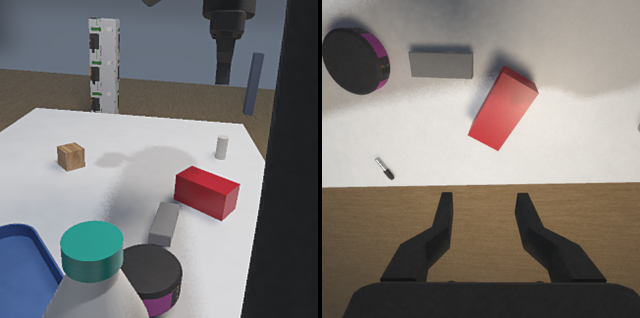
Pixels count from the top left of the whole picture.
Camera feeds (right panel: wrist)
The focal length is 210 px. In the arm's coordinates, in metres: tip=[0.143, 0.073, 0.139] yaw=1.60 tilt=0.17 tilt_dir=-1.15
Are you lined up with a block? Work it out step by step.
Block: pixel (503, 108)
Going straight down, the gripper lands at: (496, 116)
Gap right in the picture ≈ 0.007 m
Gap up in the picture ≈ 0.012 m
Picture right, in the arm's axes = (cos(yaw), sin(yaw)) = (cos(1.60), sin(1.60)) = (-0.029, 1.000)
Picture up, in the arm's axes = (-sin(yaw), cos(yaw)) = (-1.000, -0.029)
Move = gap right × picture right + gap up × picture up = 0.007 × (-0.029, 1.000) + 0.012 × (-1.000, -0.029) = (-0.012, 0.007) m
Target = tip + move = (0.143, 0.073) + (-0.012, 0.007) = (0.131, 0.080) m
Distance to move = √((-0.012)² + 0.007²) = 0.014 m
Lined up (within 0.02 m)? 0.014 < 0.02, so yes
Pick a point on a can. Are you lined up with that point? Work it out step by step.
Can: pixel (356, 59)
Going straight down, the gripper lands at: (496, 116)
Gap right in the picture ≈ -0.193 m
Gap up in the picture ≈ 0.061 m
Picture right, in the arm's axes = (cos(yaw), sin(yaw)) = (cos(1.60), sin(1.60)) = (-0.029, 1.000)
Picture up, in the arm's axes = (-sin(yaw), cos(yaw)) = (-1.000, -0.029)
Move = gap right × picture right + gap up × picture up = -0.193 × (-0.029, 1.000) + 0.061 × (-1.000, -0.029) = (-0.055, -0.195) m
Target = tip + move = (0.143, 0.073) + (-0.055, -0.195) = (0.088, -0.122) m
Distance to move = √((-0.055)² + (-0.195)²) = 0.203 m
Lined up (within 0.02 m)? 0.203 ≥ 0.02, so no
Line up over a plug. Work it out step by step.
Plug: pixel (385, 170)
Going straight down, the gripper lands at: (496, 116)
Gap right in the picture ≈ -0.212 m
Gap up in the picture ≈ -0.147 m
Picture right, in the arm's axes = (cos(yaw), sin(yaw)) = (cos(1.60), sin(1.60)) = (-0.029, 1.000)
Picture up, in the arm's axes = (-sin(yaw), cos(yaw)) = (-1.000, -0.029)
Move = gap right × picture right + gap up × picture up = -0.212 × (-0.029, 1.000) + (-0.147) × (-1.000, -0.029) = (0.153, -0.208) m
Target = tip + move = (0.143, 0.073) + (0.153, -0.208) = (0.296, -0.135) m
Distance to move = √(0.153² + (-0.208)²) = 0.258 m
Already lined up (within 0.02 m)? 0.258 ≥ 0.02, so no
